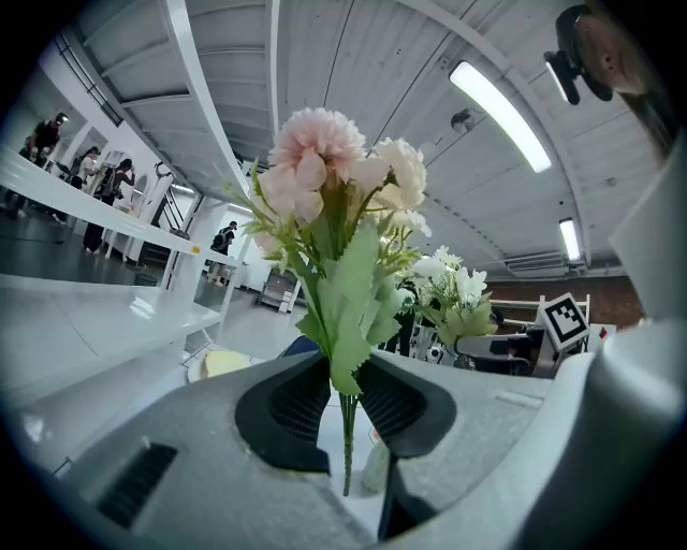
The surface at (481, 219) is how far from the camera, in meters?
2.30 m
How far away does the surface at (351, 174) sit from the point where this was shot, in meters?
0.09 m
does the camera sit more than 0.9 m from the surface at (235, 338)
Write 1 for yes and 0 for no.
1
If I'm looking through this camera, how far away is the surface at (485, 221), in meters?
2.28 m
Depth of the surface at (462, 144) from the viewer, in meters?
1.30 m
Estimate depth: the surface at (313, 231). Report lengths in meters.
0.10 m
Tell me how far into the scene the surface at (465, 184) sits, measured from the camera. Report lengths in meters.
1.82 m
